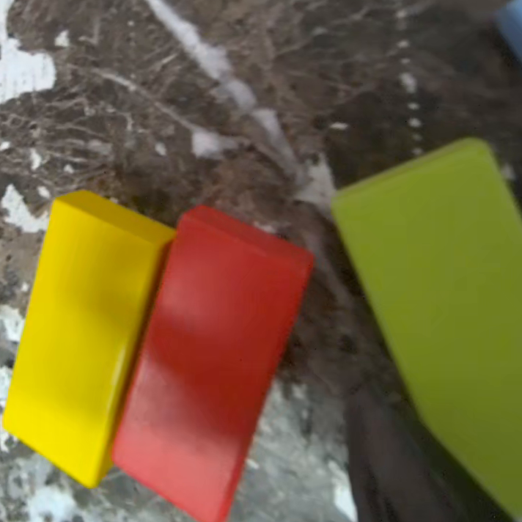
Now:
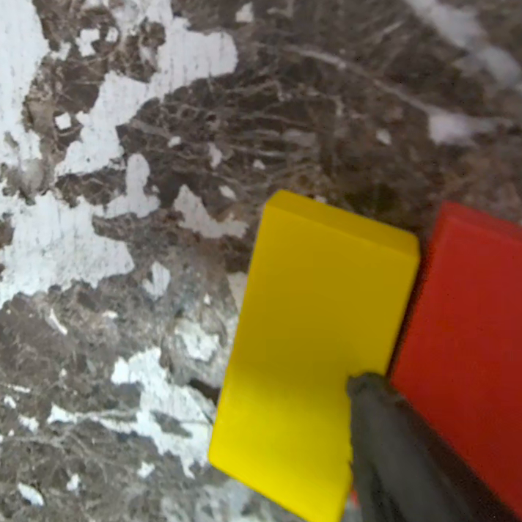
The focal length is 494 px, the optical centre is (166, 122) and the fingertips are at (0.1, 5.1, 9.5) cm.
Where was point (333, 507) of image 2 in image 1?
[94, 466]
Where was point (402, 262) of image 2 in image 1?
[147, 249]
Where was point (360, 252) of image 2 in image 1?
[117, 241]
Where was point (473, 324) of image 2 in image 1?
[197, 303]
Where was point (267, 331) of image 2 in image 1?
[49, 312]
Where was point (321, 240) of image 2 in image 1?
[91, 232]
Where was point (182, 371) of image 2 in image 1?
[2, 353]
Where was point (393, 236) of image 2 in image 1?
[153, 230]
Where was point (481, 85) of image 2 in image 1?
[228, 110]
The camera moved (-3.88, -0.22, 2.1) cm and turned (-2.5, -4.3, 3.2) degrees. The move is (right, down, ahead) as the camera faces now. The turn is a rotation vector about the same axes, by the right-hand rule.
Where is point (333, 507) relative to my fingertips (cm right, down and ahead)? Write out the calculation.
Match in image 1: (94, 466)
Lens distortion: small
With the camera's turn undone = (94, 466) rotated by (2.5, 4.3, -3.2) degrees = (151, 435)
Shift in x = 151 − 333 = -182 px
Pixels from centre = 151 − 166 = -15 px
Depth = (focal length × move right − pixels from centre × move ahead) / shift = (494 × (-3.88) − (-15) × 2.1) / (-182) = (-1916.72 − (-31.5)) / (-182) = -1885.22 / (-182) = 10.4 cm
Right of the camera ≈ 3.5 cm
Down from the camera ≈ 7.6 cm
Offset = (right, down, depth) − fingertips = (3.5, 7.6, 10.4) − (0.1, 5.1, 9.5) = (3.4, 2.5, 0.9) cm
Is that point where the fingertips would close? no
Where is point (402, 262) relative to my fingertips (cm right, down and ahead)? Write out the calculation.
Match in image 1: (147, 249)
Lens distortion: small
With the camera's turn undone = (147, 249) rotated by (2.5, 4.3, -3.2) degrees = (191, 226)
Shift in x = 191 − 402 = -211 px
Pixels from centre = 191 − 166 = 25 px
Depth = (focal length × move right − pixels from centre × move ahead) / shift = (494 × (-3.88) − 25 × 2.1) / (-211) = (-1916.72 − 52.5) / (-211) = -1969.22 / (-211) = 9.3 cm
Right of the camera ≈ 4.5 cm
Down from the camera ≈ 2.5 cm
Offset = (right, down, depth) − fingertips = (4.5, 2.5, 9.3) − (0.1, 5.1, 9.5) = (4.4, -2.6, -0.2) cm
Is that point where the fingertips would close? no
